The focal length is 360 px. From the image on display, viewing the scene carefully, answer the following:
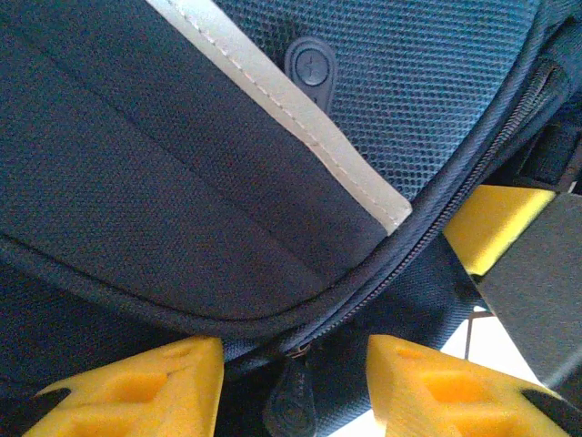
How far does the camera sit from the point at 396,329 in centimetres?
11.7

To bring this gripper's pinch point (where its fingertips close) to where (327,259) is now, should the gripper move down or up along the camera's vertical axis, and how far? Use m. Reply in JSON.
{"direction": "up", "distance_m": 0.024}

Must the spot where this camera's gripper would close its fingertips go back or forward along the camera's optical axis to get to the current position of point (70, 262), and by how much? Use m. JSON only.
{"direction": "back", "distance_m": 0.021}

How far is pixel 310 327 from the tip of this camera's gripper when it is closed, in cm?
0.7

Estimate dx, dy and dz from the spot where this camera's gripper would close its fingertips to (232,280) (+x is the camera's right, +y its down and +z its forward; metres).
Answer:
(-0.015, -0.020, -0.007)

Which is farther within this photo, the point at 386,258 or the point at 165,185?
the point at 386,258

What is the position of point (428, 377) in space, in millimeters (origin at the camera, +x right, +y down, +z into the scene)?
(27, 31, 70)

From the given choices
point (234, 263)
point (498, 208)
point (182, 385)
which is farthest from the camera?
point (498, 208)

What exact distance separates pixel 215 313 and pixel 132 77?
5.4 cm

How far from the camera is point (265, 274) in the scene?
0.09m

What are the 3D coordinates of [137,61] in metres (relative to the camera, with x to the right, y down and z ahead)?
(-0.029, -0.030, 0.068)

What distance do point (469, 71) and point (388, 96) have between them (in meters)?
0.03

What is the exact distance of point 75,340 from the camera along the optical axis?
8.3 centimetres

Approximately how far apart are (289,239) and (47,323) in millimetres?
58

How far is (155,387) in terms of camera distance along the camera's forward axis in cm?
7.1

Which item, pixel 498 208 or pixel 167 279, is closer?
pixel 167 279

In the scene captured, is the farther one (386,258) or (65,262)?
(386,258)

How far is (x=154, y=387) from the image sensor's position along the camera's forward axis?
71 millimetres

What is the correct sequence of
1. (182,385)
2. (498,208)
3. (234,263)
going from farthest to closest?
(498,208) → (234,263) → (182,385)

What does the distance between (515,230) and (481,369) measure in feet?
0.16

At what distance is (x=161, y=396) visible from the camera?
6.2 cm

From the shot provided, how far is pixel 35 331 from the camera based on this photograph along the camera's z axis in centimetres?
8.0

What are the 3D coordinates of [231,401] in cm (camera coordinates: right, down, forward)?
(-1.6, 4.9, 9.7)

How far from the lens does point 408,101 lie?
0.319ft

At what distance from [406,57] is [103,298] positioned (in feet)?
0.31

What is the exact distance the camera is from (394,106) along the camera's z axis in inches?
3.80

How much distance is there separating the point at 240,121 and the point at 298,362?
0.213 feet
